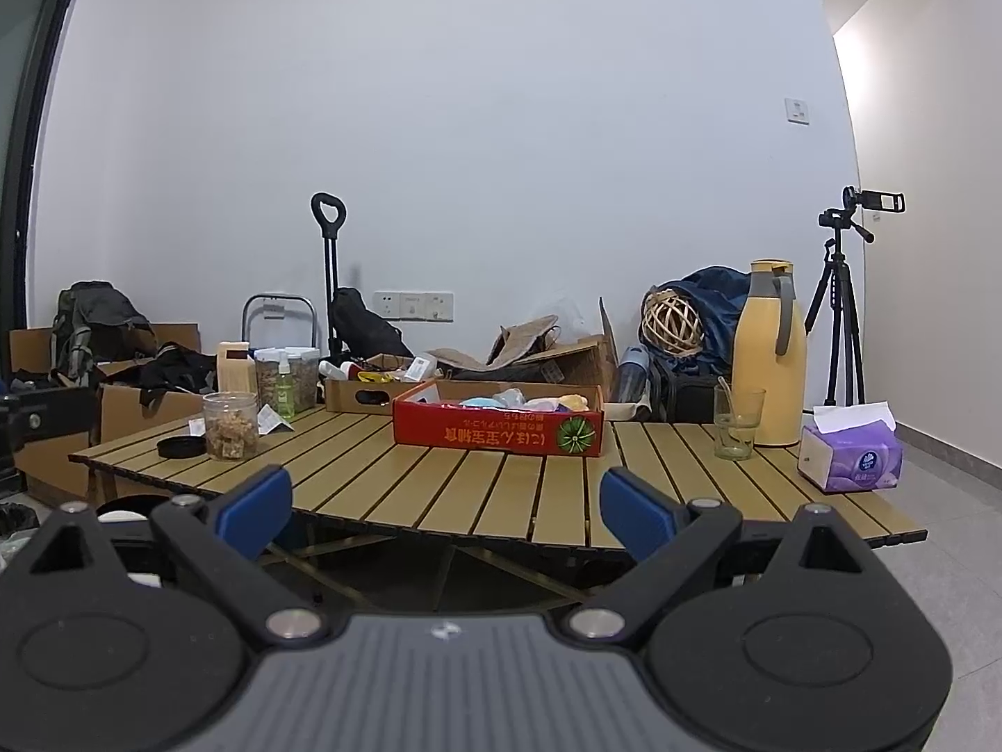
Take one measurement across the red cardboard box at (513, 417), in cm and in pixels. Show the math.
Physical size ≈ 32.0 cm
Opposite edges: (393, 413), (602, 421)
Size in the image = sqrt((602 - 393)^2 + (421 - 413)^2) = 209 px
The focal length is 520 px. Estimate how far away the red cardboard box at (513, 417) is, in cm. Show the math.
Distance from the camera = focal length * physical size / size in the image = 520 * 32.0 / 209 = 79.6 cm
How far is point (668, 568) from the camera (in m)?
0.068
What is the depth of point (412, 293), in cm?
162.6
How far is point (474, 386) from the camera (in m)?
1.003
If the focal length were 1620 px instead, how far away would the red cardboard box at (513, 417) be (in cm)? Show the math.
Distance from the camera = focal length * physical size / size in the image = 1620 * 32.0 / 209 = 248.0 cm
